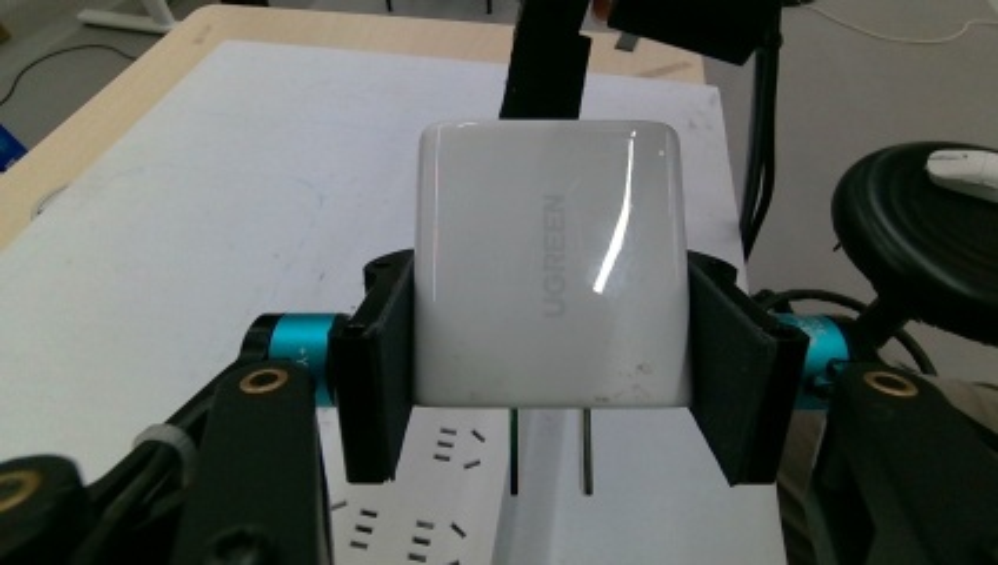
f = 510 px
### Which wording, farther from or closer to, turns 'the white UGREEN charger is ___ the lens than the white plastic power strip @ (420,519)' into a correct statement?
Closer to

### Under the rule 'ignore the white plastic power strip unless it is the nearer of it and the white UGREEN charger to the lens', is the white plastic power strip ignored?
Yes

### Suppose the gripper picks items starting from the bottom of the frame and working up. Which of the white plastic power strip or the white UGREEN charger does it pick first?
The white plastic power strip

